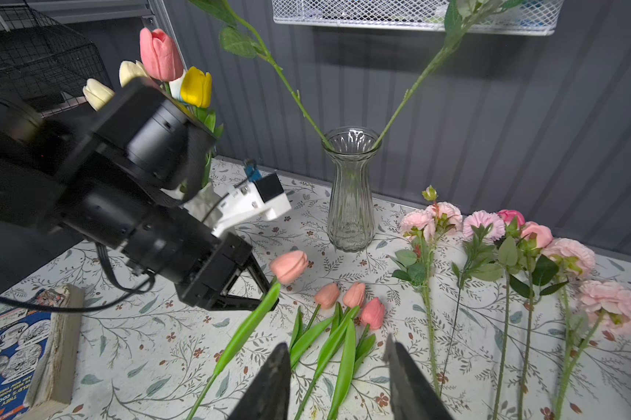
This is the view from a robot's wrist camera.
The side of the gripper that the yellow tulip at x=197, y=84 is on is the left.
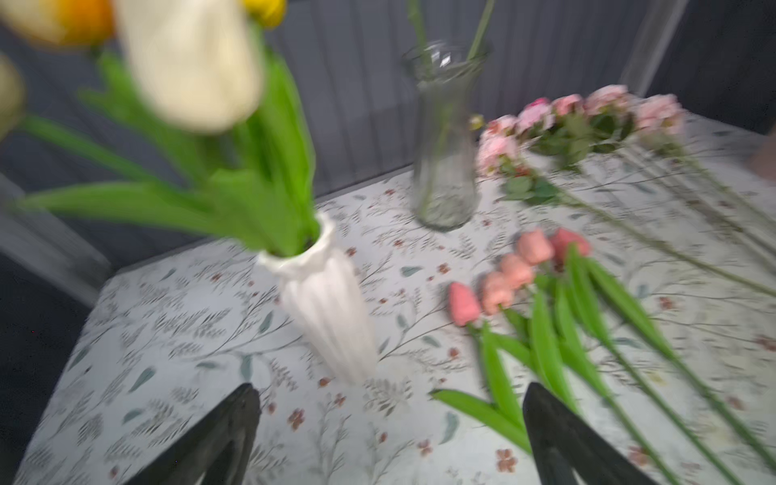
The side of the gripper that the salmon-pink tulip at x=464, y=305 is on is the right.
